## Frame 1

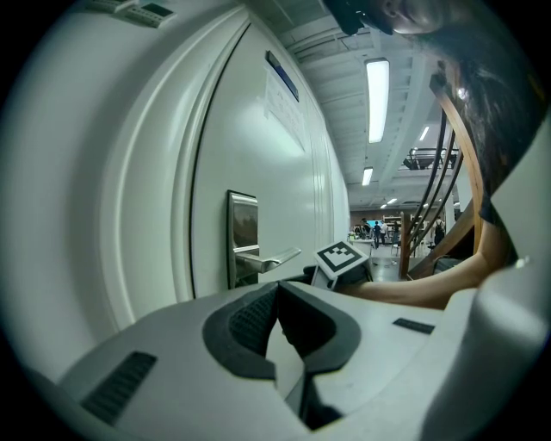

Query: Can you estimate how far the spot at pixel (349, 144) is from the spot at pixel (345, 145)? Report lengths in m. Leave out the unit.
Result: 0.08
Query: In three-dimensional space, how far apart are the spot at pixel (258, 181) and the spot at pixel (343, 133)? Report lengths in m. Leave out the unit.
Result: 2.28
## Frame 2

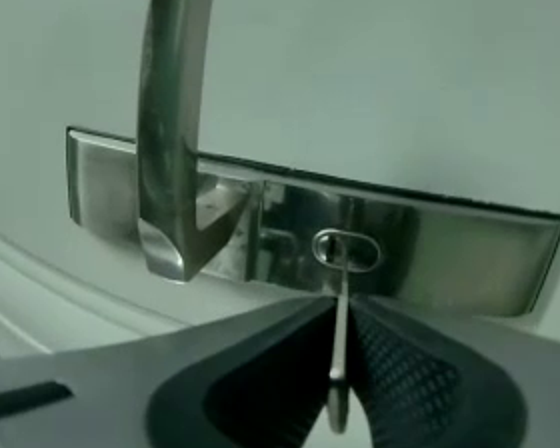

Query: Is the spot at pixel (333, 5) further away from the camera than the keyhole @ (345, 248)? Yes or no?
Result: no
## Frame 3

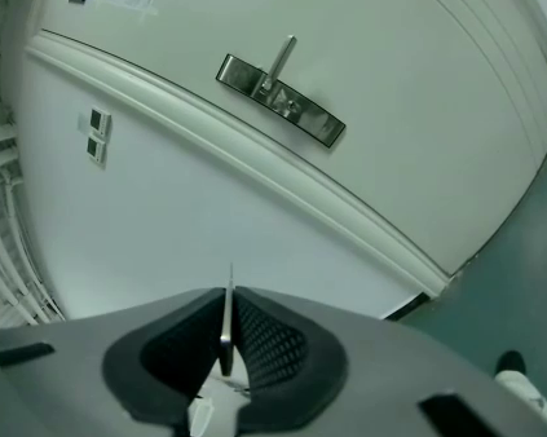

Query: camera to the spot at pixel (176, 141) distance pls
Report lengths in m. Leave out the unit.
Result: 0.47
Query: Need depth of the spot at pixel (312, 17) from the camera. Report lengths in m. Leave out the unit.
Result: 0.30
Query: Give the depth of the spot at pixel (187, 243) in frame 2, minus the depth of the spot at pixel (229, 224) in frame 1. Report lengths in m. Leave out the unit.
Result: -0.08
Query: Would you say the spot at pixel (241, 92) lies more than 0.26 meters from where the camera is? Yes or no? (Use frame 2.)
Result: no
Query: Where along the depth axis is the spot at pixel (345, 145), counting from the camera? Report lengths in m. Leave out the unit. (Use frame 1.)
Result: 2.07
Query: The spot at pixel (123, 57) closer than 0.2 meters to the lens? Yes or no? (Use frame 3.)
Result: no
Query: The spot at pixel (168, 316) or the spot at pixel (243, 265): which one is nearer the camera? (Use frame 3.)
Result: spot at pixel (168, 316)
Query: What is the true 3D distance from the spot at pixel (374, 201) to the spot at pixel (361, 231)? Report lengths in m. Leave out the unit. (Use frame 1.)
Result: 1.96
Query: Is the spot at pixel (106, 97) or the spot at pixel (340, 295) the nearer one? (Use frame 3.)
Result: spot at pixel (106, 97)
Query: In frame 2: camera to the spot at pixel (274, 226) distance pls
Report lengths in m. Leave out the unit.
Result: 0.17
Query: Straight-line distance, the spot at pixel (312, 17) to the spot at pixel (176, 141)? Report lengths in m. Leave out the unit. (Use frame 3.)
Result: 0.47
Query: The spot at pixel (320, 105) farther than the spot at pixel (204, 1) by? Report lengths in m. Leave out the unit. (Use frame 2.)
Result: 0.05
